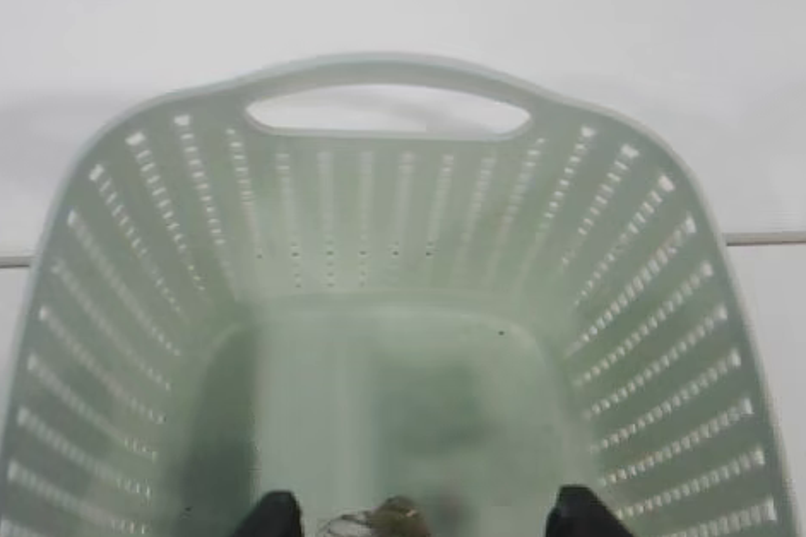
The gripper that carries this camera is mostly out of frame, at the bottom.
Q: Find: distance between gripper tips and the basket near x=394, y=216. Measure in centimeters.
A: I'd put it at 13.1 cm.
